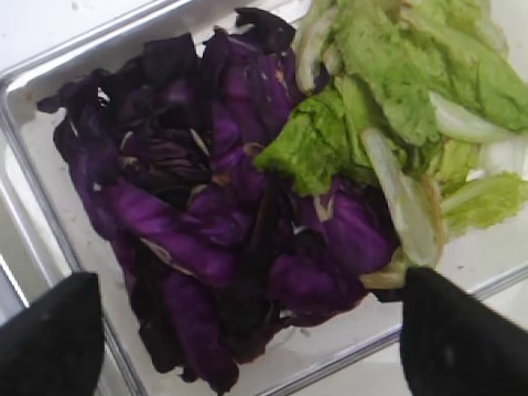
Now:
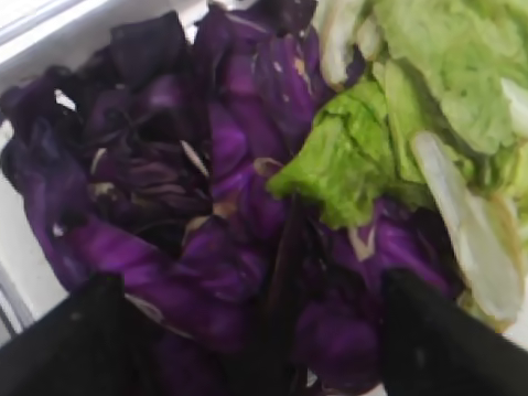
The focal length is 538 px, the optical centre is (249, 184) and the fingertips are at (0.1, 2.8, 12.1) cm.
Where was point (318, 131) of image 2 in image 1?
[291, 123]
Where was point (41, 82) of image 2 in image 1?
[89, 80]
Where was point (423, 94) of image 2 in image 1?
[370, 100]
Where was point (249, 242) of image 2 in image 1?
[238, 204]
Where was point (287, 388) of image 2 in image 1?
[263, 318]
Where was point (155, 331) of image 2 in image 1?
[164, 271]
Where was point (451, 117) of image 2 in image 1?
[390, 117]
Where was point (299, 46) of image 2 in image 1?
[280, 62]
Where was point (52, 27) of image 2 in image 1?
[101, 39]
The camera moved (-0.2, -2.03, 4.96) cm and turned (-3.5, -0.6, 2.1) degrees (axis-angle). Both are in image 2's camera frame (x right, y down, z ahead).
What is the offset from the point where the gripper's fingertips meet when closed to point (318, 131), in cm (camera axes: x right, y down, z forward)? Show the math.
In image 1: (291, 123)
Lens distortion: small
Corrected for the turn = (291, 123) rotated by (3.5, 0.6, -2.1) degrees = (294, 88)
Parallax in y = 88 − 131 = -43 px
Pixels from centre = 88 − 184 = -96 px
Depth = (focal length × move down − pixels from centre × move ahead) ÷ parallax = (538 × (-2.03) − (-96) × 4.96) ÷ (-43) = (-1092.14 − (-476.16)) ÷ (-43) = -615.98 ÷ (-43) = 14.3 cm
Right of the camera = (x − centre x) × depth ÷ focal length = (318 − 249) × 14.3 ÷ 538 = 1.8 cm
Down from the camera = (y − centre y) × depth ÷ focal length = (131 − 184) × 14.3 ÷ 538 = -1.4 cm
Offset = (right, down, depth) − fingertips = (1.8, -1.4, 14.3) − (0.1, 2.8, 12.1) = (1.7, -4.2, 2.2) cm
Is that point where the fingertips would close? no
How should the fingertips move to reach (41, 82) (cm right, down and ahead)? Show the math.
In image 1: (89, 80)
Lens distortion: small
Corrected for the turn = (89, 80) rotated by (3.5, 0.6, -2.1) degrees = (89, 52)
Parallax in x = 89 − 41 = 48 px
Pixels from centre = 89 − 249 = -160 px
Depth = (focal length × move right − pixels from centre × move ahead) ÷ parallax = (538 × (-0.2) − (-160) × 4.96) ÷ 48 = (-107.6 − (-793.6)) ÷ 48 = 686 ÷ 48 = 14.3 cm
Right of the camera = (x − centre x) × depth ÷ focal length = (41 − 249) × 14.3 ÷ 538 = -5.5 cm
Down from the camera = (y − centre y) × depth ÷ focal length = (82 − 184) × 14.3 ÷ 538 = -2.7 cm
Offset = (right, down, depth) − fingertips = (-5.5, -2.7, 14.3) − (0.1, 2.8, 12.1) = (-5.6, -5.5, 2.2) cm
Is that point where the fingertips would close? no
